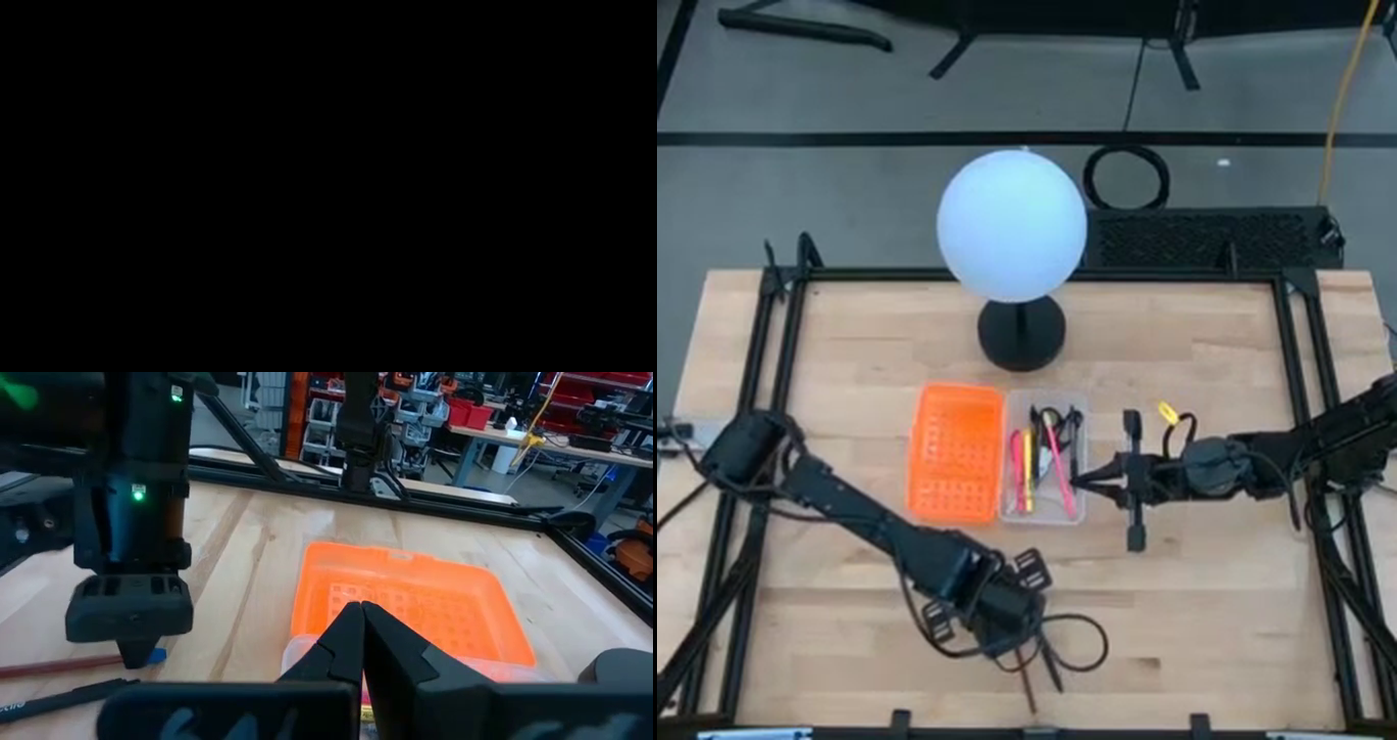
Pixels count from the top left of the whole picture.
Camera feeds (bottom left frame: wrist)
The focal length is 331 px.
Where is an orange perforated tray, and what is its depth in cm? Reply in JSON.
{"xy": [408, 602], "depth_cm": 36.0}
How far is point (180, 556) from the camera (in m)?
0.217
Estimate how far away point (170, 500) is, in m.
0.203
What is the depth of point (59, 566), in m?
0.329
